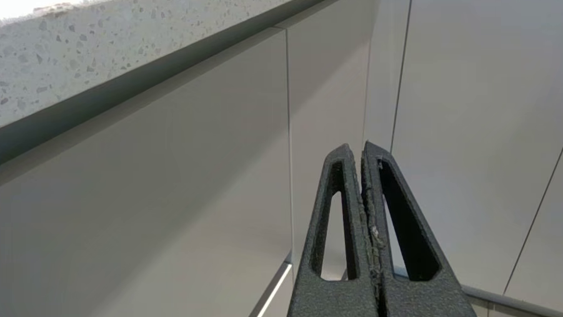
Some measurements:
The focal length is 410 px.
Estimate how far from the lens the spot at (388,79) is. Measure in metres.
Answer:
0.783 m
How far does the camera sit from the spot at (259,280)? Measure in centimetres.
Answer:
49.4 cm
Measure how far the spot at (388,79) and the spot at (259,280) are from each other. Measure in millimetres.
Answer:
480 mm
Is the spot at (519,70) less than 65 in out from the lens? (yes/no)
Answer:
yes
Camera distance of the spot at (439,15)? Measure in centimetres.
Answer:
68.6 cm
